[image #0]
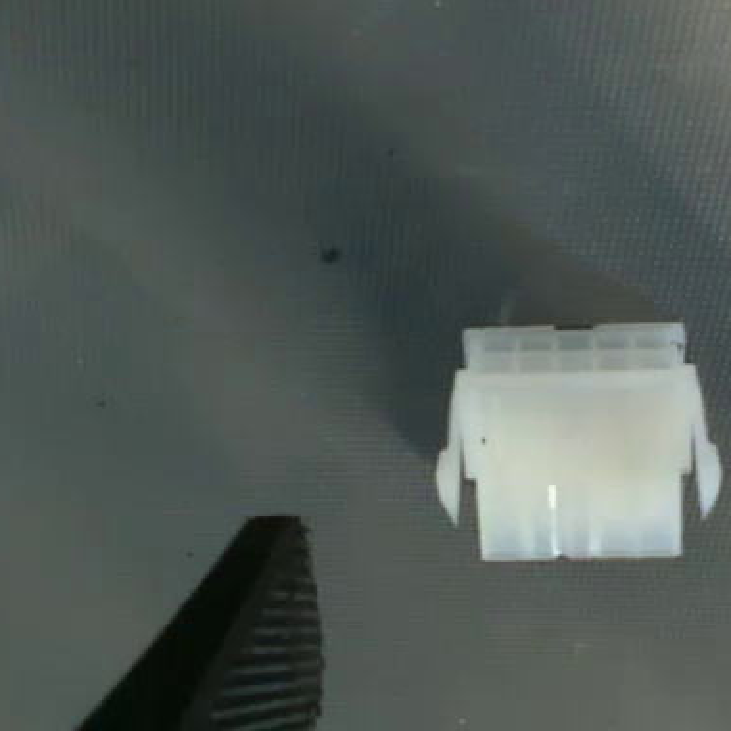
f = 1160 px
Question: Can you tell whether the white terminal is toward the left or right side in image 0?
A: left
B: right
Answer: B

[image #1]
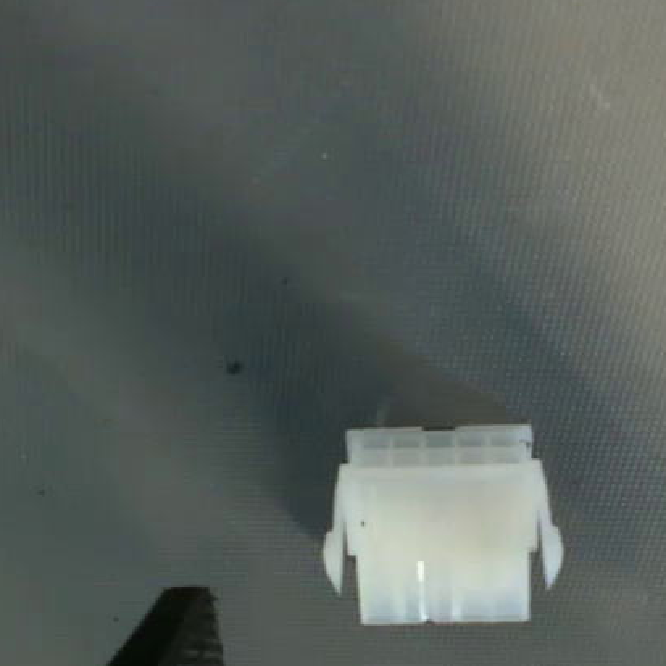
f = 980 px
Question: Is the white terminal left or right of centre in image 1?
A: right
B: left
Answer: A

